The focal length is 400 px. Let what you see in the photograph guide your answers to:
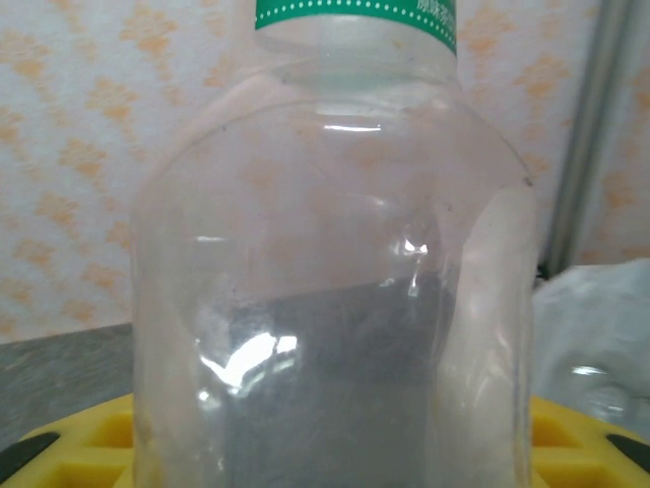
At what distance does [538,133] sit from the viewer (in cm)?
51.1

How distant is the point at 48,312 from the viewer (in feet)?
2.134

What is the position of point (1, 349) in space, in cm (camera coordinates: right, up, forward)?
(-54.9, -18.2, 66.0)

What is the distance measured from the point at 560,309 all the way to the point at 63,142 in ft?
1.811

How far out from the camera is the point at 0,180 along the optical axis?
51.0 cm

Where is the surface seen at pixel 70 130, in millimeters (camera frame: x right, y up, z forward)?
(-314, 134, 478)

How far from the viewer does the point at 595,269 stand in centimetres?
21.4

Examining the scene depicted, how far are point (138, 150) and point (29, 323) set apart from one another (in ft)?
1.315

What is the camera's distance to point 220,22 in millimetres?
418

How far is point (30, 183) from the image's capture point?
51.5 centimetres

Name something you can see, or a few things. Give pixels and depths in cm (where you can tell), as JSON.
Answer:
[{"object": "bag", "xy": [599, 316], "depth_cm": 21.9}, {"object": "bottle", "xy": [335, 276]}]

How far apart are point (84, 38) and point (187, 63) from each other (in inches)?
4.20

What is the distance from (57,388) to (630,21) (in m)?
0.850

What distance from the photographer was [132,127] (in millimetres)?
480

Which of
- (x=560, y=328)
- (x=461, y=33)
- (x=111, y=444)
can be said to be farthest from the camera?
(x=461, y=33)

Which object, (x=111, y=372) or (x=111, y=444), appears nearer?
(x=111, y=444)

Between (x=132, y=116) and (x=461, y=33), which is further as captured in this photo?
(x=132, y=116)

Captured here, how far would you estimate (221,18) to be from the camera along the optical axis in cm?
41.6
